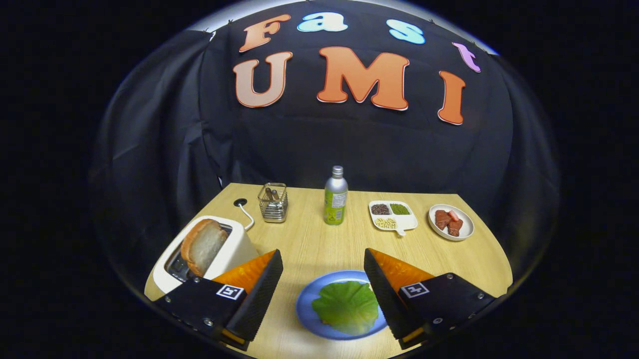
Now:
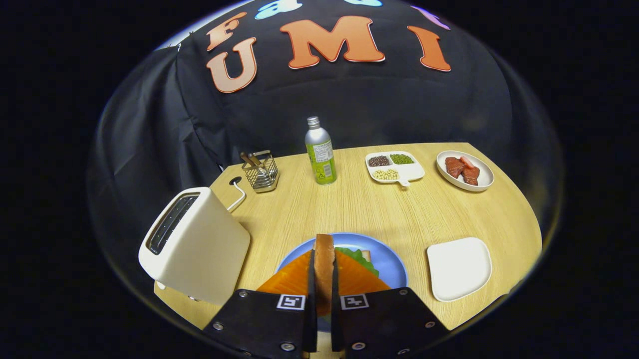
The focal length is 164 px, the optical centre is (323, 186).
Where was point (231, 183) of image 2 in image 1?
[236, 204]
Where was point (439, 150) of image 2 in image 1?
[431, 202]
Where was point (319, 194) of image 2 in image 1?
[328, 233]
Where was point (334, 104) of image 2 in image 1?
[348, 146]
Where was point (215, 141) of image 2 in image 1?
[220, 152]
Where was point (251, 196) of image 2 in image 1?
[259, 224]
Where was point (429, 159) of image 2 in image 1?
[422, 210]
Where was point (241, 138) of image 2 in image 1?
[245, 154]
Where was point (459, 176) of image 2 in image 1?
[445, 228]
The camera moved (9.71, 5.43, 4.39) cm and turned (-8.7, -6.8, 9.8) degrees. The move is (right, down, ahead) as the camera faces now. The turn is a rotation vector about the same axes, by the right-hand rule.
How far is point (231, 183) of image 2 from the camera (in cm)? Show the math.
In image 1: (236, 204)
Lens distortion: too large to triangulate
Depth by eye ≈ 56.0 cm
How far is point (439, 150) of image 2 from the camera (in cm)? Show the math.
In image 1: (431, 202)
Lens distortion: too large to triangulate
Depth by eye ≈ 50.2 cm
